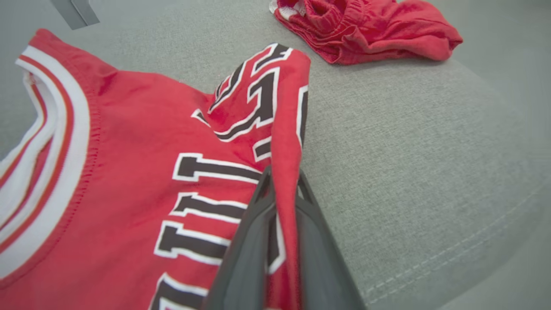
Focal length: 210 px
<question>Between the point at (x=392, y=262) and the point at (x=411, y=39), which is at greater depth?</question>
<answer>the point at (x=411, y=39)</answer>
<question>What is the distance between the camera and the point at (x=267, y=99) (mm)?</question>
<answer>102 mm</answer>
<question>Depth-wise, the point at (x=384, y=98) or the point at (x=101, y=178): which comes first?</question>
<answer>the point at (x=101, y=178)</answer>
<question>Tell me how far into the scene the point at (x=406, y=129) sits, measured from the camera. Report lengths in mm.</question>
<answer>157 mm</answer>
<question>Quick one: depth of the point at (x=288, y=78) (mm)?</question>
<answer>102 mm</answer>
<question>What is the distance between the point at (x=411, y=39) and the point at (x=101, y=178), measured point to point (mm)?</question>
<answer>262 mm</answer>
